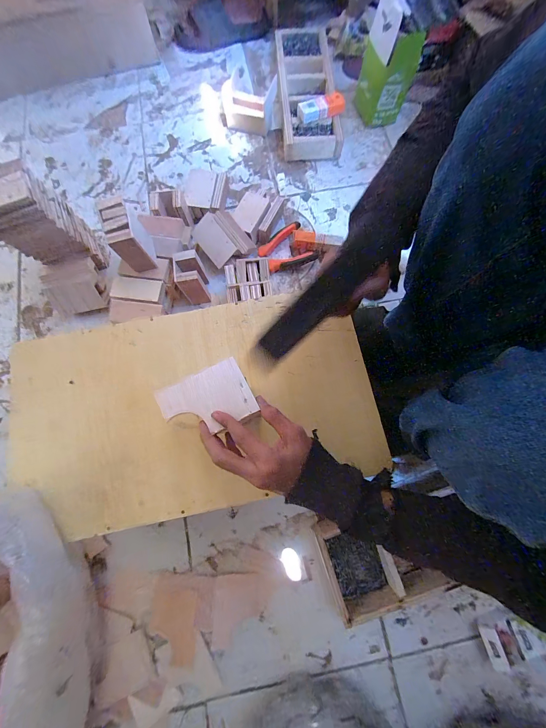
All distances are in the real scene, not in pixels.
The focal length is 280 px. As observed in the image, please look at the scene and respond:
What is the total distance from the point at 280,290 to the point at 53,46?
2.886ft

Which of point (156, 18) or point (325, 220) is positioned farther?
point (156, 18)

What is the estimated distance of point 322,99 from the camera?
64.3 cm

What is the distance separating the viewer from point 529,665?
422mm

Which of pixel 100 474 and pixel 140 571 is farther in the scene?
pixel 140 571

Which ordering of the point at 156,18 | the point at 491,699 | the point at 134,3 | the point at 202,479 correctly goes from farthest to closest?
1. the point at 156,18
2. the point at 134,3
3. the point at 491,699
4. the point at 202,479

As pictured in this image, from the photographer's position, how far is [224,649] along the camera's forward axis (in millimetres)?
442

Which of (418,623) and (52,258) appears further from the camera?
(52,258)

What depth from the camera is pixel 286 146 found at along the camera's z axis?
24.63 inches

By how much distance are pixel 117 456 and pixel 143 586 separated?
0.796 feet

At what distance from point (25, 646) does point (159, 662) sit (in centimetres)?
23.9

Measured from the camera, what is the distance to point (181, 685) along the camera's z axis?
0.434 meters

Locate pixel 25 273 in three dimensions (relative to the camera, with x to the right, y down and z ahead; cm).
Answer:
(-54.3, -19.8, 60.4)

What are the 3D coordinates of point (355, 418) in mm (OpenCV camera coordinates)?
(124, 82, 414)

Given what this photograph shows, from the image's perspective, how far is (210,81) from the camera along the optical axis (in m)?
0.744

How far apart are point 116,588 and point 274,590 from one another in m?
0.265

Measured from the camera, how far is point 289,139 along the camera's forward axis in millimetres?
629

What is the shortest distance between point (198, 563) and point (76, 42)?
1262 millimetres

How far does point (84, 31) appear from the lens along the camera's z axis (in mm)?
695

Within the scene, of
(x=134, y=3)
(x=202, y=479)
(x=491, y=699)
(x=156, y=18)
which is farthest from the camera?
(x=156, y=18)

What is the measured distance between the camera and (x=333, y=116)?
627 mm

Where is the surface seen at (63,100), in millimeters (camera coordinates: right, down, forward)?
(-539, -678, 708)

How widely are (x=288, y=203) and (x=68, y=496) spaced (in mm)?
687
